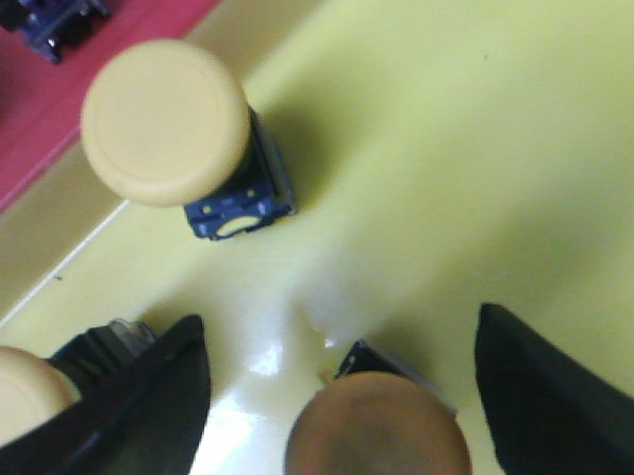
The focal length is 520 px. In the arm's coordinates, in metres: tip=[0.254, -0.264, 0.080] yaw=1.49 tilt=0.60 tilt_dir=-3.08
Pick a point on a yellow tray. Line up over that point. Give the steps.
Yellow tray: at (473, 119)
Spot straight below the gripper: (366, 344)
Offset right in the picture ≈ 0.041 m
Offset up in the picture ≈ 0.079 m
Picture right, in the arm's axes = (cos(yaw), sin(yaw)) = (cos(1.49), sin(1.49)) = (0.081, 0.997)
Picture up, in the arm's axes = (-sin(yaw), cos(yaw)) = (-0.997, 0.081)
Move = offset right × picture right + offset up × picture up = 0.041 × (0.081, 0.997) + 0.079 × (-0.997, 0.081) = (-0.075, 0.047) m
Goal = tip + move = (0.254, -0.264) + (-0.075, 0.047) = (0.179, -0.217) m
Length of the move = √((-0.075)² + 0.047²) = 0.089 m
Already lined up (within 0.02 m)? 0.089 ≥ 0.02, so no
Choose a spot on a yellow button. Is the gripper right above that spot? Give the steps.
Yellow button: at (166, 126)
Spot straight below the gripper: (366, 344)
Offset right in the picture ≈ -0.039 m
Offset up in the picture ≈ 0.051 m
Picture right, in the arm's axes = (cos(yaw), sin(yaw)) = (cos(1.49), sin(1.49)) = (0.081, 0.997)
Picture up, in the arm's axes = (-sin(yaw), cos(yaw)) = (-0.997, 0.081)
Move = offset right × picture right + offset up × picture up = -0.039 × (0.081, 0.997) + 0.051 × (-0.997, 0.081) = (-0.054, -0.035) m
Goal = tip + move = (0.254, -0.264) + (-0.054, -0.035) = (0.200, -0.299) m
Length of the move = √((-0.054)² + (-0.035)²) = 0.064 m
Lined up (within 0.02 m)? 0.064 ≥ 0.02, so no
